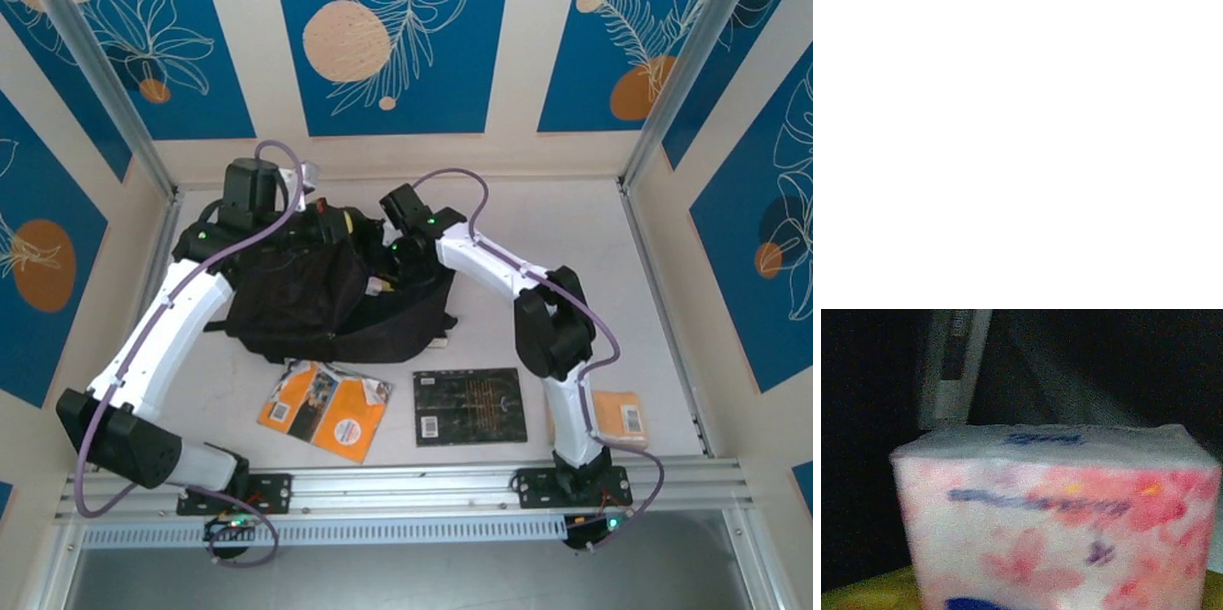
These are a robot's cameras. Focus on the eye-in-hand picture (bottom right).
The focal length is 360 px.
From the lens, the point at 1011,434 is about 6.8 cm away.
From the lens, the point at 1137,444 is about 6.0 cm away.
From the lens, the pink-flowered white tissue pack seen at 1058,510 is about 5.8 cm away.
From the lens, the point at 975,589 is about 6.5 cm away.
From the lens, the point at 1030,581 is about 6.1 cm away.
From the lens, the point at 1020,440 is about 6.5 cm away.
